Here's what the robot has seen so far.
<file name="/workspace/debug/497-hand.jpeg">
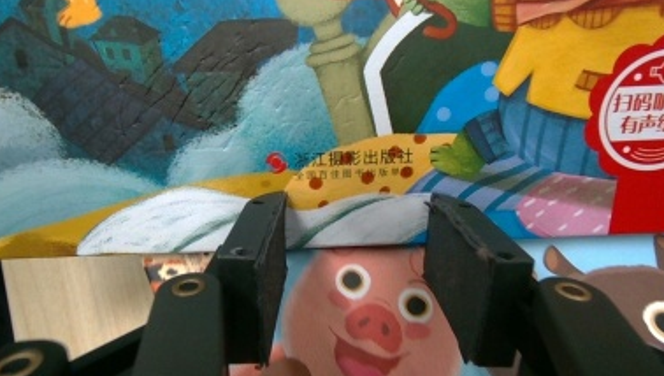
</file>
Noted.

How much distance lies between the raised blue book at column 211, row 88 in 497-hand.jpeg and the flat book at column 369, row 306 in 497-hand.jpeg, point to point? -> Estimated: 7.0 centimetres.
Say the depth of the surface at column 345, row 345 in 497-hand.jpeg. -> It's 10.0 centimetres away.
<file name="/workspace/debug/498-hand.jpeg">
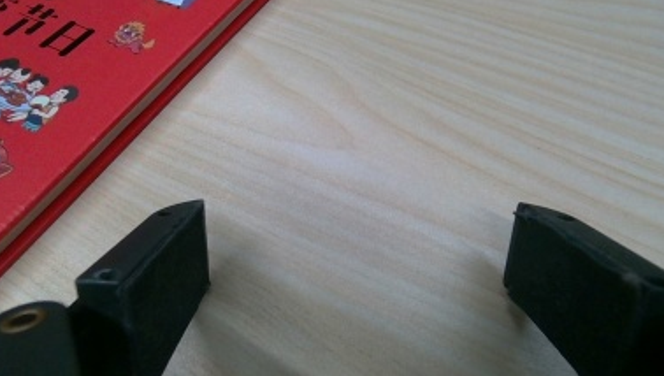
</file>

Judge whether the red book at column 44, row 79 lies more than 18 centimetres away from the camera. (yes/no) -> No.
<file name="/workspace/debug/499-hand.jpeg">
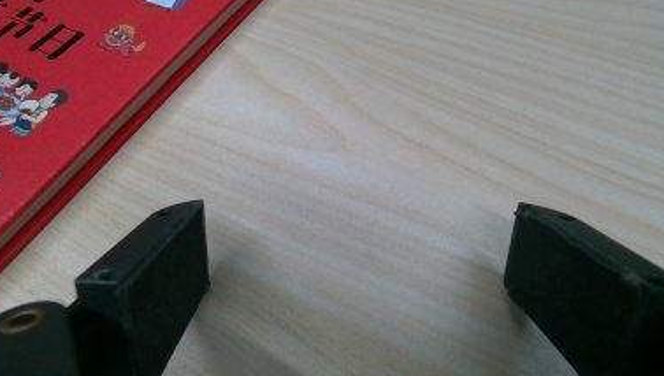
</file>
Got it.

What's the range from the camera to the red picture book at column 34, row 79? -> I'd estimate 11.9 centimetres.
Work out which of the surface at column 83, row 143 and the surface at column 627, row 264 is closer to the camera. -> Looks like the surface at column 627, row 264.
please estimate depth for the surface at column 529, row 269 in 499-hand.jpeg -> About 8.0 centimetres from the camera.
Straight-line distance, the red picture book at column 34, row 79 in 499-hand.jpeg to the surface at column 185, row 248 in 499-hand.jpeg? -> 9.2 centimetres
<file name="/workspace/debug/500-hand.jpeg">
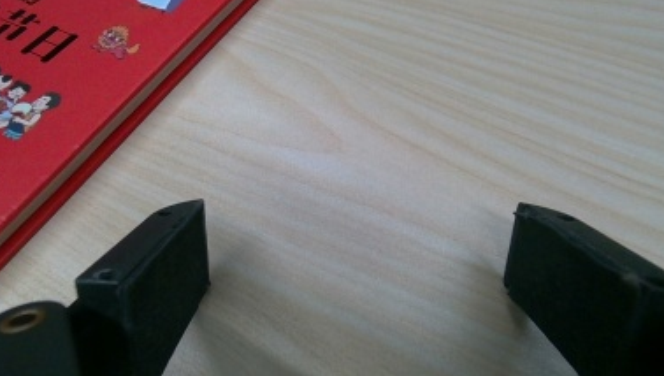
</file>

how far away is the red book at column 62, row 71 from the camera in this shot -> Estimated at 12.1 centimetres.
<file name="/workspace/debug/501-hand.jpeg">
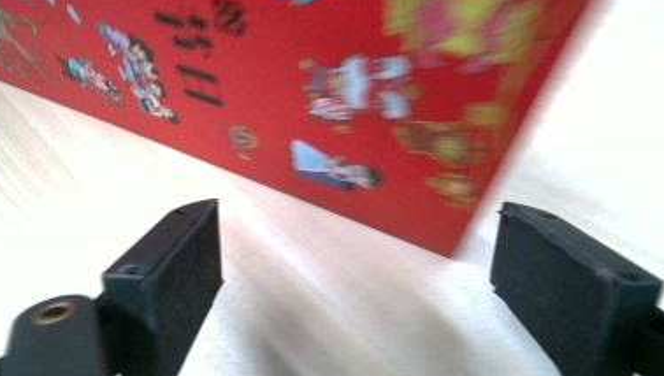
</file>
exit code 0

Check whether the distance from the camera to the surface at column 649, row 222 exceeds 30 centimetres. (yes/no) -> No.
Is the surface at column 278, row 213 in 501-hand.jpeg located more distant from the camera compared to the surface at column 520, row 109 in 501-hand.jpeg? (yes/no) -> Yes.
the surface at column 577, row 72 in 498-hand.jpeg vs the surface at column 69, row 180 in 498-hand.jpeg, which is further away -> The surface at column 577, row 72 in 498-hand.jpeg lies farther out.
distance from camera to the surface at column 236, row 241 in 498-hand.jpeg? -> 10.6 centimetres from the camera.
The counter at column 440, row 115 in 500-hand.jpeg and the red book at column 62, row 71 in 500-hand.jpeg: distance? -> Around 12.6 centimetres, point to point.
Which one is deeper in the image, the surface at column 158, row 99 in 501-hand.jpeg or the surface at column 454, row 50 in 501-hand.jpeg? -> I think the surface at column 158, row 99 in 501-hand.jpeg.
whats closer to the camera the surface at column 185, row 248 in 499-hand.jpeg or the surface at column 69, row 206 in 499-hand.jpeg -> The surface at column 185, row 248 in 499-hand.jpeg is in front.
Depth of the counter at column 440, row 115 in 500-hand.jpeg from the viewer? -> Depth: 13.1 centimetres.
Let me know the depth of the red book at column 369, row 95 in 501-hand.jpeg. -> Roughly 7.7 centimetres from the viewpoint.
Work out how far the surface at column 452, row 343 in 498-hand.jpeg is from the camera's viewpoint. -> About 9.4 centimetres from the camera.
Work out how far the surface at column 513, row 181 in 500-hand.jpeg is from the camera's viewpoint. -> Maybe 11.8 centimetres.
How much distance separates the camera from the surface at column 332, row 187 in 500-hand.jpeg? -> That's 11.5 centimetres.
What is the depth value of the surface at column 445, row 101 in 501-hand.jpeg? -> 7.1 centimetres, roughly.
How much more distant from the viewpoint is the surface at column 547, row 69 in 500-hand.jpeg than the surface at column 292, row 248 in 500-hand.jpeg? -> The surface at column 547, row 69 in 500-hand.jpeg is 3.8 centimetres farther back.
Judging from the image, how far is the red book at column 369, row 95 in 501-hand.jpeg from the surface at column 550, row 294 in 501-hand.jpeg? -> Roughly 5.2 centimetres.
